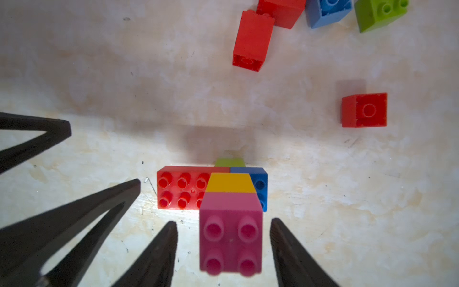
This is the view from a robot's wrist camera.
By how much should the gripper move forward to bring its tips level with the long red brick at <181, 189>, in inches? 1.7 in from the fingertips.
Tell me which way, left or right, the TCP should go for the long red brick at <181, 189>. Going by the photo, left.
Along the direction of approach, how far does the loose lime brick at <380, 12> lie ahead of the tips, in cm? The loose lime brick at <380, 12> is 13.2 cm ahead.
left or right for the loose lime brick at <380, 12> right
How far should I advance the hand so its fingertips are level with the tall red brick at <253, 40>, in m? Roughly 0.116 m ahead of the tips.
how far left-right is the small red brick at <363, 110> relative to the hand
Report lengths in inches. It's 5.7 in right.
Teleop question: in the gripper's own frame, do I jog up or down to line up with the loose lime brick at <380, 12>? In the gripper frame, pointing straight at the loose lime brick at <380, 12> requires the gripper to move up.
